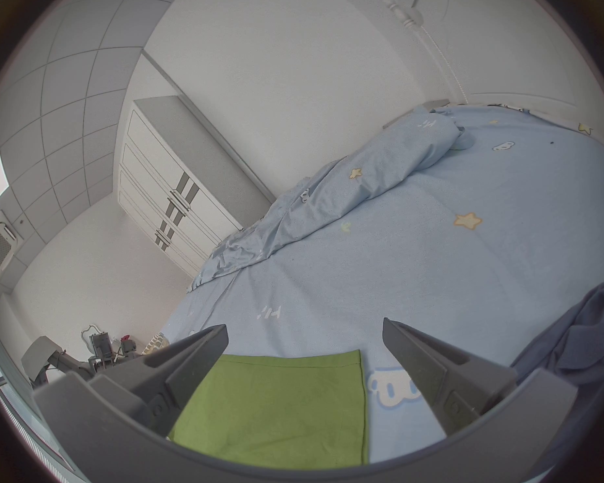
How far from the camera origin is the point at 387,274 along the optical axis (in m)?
0.196

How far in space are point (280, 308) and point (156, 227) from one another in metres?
2.162

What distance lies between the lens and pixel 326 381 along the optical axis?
0.137m

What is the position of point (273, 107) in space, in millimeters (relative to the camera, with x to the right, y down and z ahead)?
(-221, -1053, 1111)

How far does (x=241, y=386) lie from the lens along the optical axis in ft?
0.581

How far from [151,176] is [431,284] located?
1.920 m

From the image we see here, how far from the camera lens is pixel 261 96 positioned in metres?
1.068

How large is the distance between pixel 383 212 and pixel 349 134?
44.50 inches

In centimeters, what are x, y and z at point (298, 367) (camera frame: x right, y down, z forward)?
(-0.4, 14.6, 16.8)

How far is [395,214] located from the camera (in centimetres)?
26.9

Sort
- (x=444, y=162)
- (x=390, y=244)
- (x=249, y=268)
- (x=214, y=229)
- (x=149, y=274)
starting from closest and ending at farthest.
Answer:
(x=390, y=244)
(x=444, y=162)
(x=249, y=268)
(x=214, y=229)
(x=149, y=274)

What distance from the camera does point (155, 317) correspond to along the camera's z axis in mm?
2040

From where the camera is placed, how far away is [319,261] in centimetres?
31.9

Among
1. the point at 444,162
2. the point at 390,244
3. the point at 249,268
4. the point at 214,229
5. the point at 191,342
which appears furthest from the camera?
the point at 214,229

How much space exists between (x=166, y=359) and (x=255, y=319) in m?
0.282

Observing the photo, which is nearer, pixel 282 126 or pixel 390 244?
pixel 390 244

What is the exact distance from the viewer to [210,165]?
1227 mm

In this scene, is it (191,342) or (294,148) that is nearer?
(191,342)

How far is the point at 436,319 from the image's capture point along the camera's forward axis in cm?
12.0

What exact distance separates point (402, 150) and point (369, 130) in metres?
1.013

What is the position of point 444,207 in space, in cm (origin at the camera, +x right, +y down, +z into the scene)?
(20.9, -5.0, 20.1)

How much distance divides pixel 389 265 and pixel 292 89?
142.1cm

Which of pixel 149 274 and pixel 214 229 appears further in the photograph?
pixel 149 274
